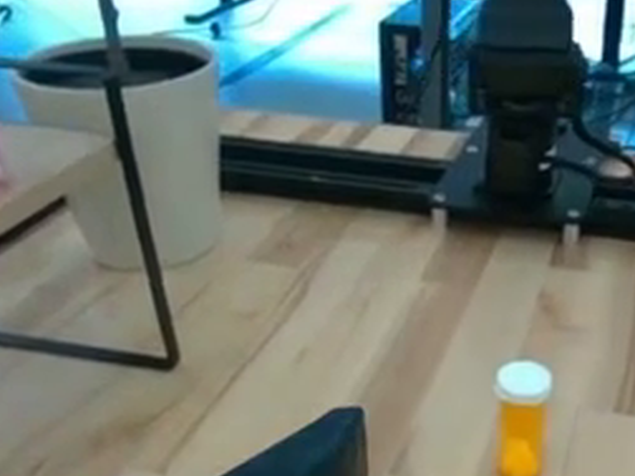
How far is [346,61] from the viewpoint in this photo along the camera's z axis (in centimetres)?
362.0

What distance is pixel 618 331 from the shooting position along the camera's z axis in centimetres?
51.1

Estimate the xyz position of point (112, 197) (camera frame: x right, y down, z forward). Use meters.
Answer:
(-0.135, -0.026, 0.605)

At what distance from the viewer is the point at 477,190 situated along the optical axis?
66.1 centimetres

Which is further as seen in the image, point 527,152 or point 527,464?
point 527,152

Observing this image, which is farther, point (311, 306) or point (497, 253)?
point (497, 253)

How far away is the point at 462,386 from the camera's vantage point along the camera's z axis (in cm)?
47.7

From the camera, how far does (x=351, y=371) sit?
0.50 metres

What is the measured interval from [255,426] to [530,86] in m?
0.32

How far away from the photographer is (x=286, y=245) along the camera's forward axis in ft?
2.14

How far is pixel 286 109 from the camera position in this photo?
3.15 metres

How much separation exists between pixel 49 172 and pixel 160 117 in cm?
16.8

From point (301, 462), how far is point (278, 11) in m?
4.29

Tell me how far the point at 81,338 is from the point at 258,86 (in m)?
2.88

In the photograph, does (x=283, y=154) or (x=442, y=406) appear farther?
(x=283, y=154)

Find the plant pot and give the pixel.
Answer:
(139, 139)

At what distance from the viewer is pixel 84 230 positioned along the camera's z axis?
638 mm

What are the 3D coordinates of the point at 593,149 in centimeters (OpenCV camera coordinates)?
(24.1, -7.9, 69.4)
